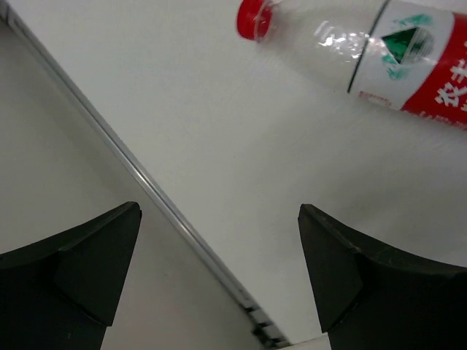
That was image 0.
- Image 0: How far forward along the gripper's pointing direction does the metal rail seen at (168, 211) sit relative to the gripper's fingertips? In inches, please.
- 6.4 in
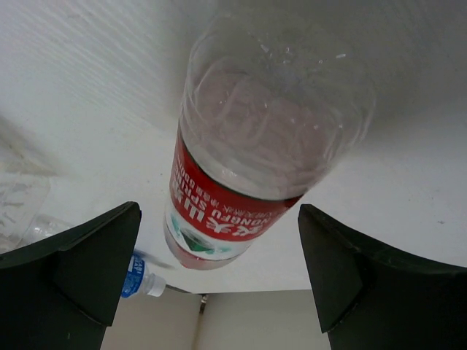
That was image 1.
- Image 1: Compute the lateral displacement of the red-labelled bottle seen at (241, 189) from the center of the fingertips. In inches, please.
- Right 0.4 in
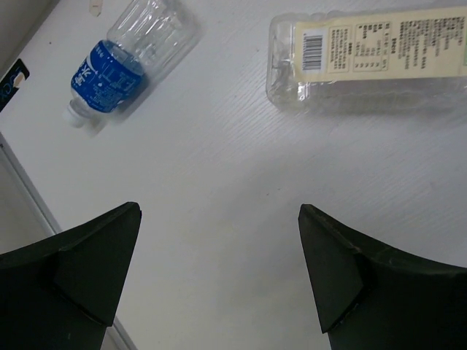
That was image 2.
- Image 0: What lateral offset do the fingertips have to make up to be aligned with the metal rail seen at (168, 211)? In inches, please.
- Left 3.5 in
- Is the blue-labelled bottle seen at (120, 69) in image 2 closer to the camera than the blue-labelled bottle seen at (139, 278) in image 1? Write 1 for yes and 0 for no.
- 1
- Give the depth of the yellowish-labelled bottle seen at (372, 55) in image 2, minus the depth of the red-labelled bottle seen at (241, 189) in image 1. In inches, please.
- 5.0 in
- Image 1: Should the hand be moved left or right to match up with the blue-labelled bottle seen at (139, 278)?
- Left
